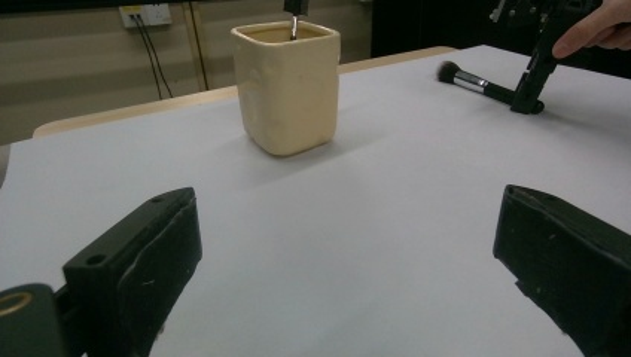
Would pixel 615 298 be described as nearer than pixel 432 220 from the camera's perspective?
Yes

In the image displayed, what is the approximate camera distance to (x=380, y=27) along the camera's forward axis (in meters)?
1.414

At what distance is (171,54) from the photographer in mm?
1333

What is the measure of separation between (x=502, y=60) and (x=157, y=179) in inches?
24.05

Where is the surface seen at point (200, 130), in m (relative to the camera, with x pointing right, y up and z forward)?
(-0.132, 0.055, 0.367)

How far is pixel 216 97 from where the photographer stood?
0.500m

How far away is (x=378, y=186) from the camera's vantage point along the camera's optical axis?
281mm

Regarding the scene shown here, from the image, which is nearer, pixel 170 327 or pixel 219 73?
pixel 170 327

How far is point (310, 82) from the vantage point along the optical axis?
0.283 meters

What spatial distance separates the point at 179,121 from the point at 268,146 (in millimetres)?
144

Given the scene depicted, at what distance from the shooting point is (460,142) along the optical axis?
0.347 meters

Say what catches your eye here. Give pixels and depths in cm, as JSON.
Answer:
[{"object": "cup", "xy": [287, 89], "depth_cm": 27.4}, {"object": "black-handled makeup brush", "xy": [478, 82], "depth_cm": 45.3}]

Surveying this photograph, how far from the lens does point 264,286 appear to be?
199 millimetres

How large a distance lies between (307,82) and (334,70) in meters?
0.030

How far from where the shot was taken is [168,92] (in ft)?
4.573

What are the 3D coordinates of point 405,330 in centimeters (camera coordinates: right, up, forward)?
(4.9, -8.3, 17.6)

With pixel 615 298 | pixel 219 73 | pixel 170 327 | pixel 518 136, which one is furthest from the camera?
pixel 219 73

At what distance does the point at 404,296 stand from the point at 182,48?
145.0 centimetres
